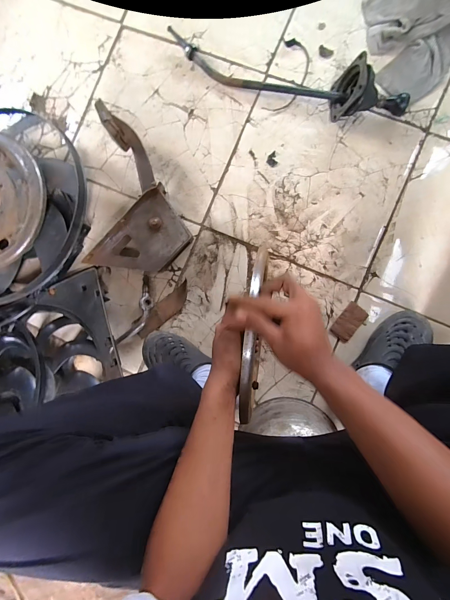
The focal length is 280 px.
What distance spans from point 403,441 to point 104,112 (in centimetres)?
74.4

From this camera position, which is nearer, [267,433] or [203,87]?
[267,433]

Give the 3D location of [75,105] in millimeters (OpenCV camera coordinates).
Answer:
(-369, -479, 692)

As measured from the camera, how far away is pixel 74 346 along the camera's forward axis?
690mm

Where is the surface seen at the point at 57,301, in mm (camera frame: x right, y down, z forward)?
(-394, 2, 661)

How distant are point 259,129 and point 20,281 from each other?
69.9cm

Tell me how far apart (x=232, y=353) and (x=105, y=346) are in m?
0.363

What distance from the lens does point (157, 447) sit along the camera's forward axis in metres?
0.370

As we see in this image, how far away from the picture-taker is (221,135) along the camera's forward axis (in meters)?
0.670

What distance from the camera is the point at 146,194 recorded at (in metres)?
0.607

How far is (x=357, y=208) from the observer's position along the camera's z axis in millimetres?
646

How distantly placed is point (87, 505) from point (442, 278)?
2.489ft

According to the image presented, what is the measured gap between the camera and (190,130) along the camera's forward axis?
67.9cm

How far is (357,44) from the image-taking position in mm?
639

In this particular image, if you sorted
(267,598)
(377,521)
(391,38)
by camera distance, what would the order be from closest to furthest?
1. (267,598)
2. (377,521)
3. (391,38)

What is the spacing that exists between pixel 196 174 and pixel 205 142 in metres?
0.079

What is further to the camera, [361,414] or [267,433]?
[267,433]

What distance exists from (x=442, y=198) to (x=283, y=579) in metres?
0.747

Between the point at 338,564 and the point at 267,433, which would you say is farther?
the point at 267,433

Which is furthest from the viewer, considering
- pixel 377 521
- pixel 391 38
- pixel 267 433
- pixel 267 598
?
pixel 391 38

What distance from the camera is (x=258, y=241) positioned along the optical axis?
667 mm

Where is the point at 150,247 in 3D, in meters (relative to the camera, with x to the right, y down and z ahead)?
(-0.167, -0.117, 0.628)

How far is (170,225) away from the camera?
2.040 ft
